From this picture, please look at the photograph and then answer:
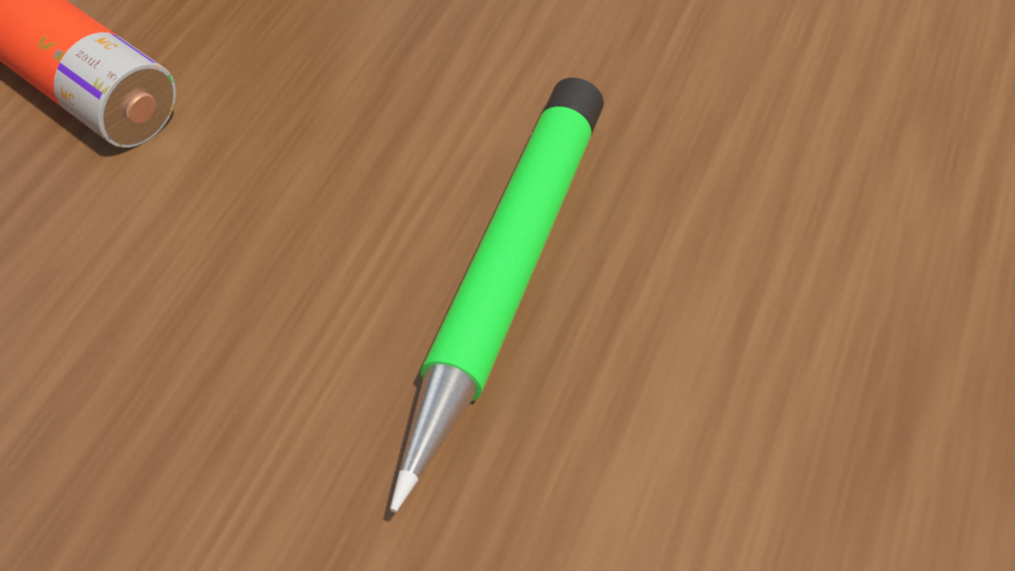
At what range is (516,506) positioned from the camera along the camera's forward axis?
21.9cm

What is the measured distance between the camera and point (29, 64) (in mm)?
272

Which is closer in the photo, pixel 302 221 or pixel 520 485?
pixel 520 485

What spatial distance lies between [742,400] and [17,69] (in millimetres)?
181

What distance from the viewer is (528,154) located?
0.853ft

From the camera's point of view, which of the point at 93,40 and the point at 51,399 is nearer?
the point at 51,399

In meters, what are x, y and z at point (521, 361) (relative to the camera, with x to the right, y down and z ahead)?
(0.003, 0.015, 0.239)

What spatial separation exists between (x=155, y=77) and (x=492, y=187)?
3.14 inches

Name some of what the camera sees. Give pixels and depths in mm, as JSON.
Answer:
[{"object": "battery", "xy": [86, 69], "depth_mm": 263}]

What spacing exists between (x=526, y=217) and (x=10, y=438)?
0.359ft

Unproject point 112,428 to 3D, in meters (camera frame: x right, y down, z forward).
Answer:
(-0.076, 0.027, 0.228)

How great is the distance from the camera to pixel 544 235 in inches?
9.82

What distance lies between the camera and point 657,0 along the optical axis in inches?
12.26

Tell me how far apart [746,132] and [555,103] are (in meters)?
0.047

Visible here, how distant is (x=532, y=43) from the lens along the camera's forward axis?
0.985 ft

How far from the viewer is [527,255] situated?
0.243 metres

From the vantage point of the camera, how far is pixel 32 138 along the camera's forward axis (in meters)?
0.278

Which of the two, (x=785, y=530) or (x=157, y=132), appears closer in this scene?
(x=785, y=530)
